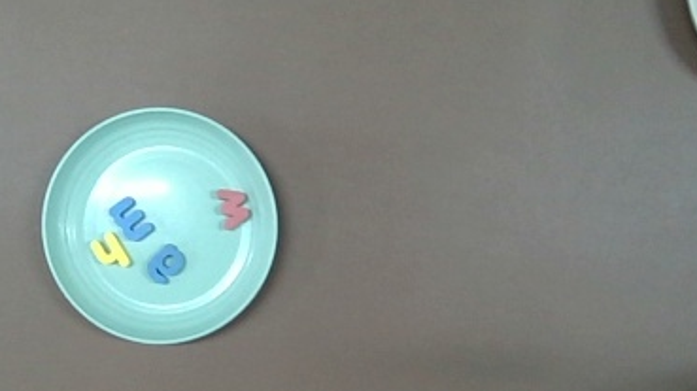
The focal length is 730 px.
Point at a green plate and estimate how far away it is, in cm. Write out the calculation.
Location: (159, 231)
Edges: (42, 225), (276, 225)
Size in the image = 276 - 42 = 234 px
Physical size ~ 19.9 cm
Distance = focal length * physical size / size in the image = 730 * 19.9 / 234 = 62.1 cm
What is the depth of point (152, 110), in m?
0.612
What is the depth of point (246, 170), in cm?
62.1
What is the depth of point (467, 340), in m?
0.646
